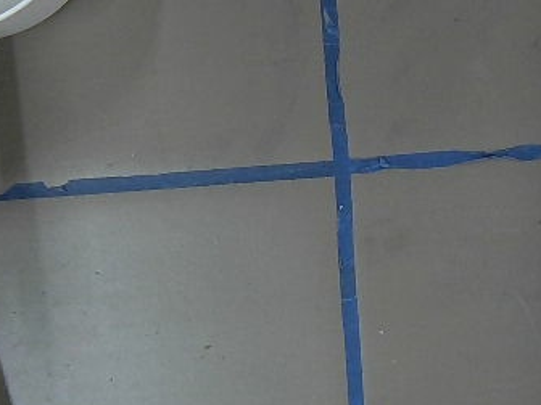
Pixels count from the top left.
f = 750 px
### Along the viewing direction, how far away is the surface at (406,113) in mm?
469 mm

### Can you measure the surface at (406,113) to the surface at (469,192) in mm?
63 mm

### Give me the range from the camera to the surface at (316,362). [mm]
479 mm

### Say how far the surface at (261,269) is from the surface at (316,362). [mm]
70 mm

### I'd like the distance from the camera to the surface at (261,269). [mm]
479 mm

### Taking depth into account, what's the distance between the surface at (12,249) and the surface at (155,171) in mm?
108 mm

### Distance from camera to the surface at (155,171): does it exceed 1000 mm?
Nope

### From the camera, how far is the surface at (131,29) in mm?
479 mm

